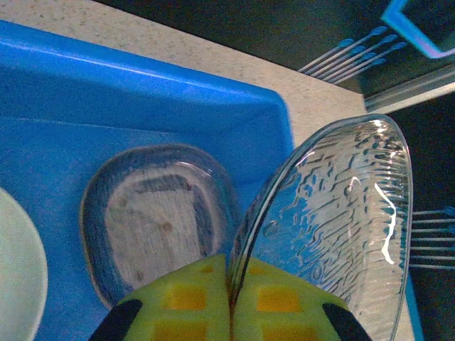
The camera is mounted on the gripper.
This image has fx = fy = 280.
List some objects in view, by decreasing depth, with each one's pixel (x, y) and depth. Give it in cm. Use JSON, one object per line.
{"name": "blue plastic bin", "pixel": [68, 106], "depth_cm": 18.8}
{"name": "white bowl", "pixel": [23, 271], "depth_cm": 15.7}

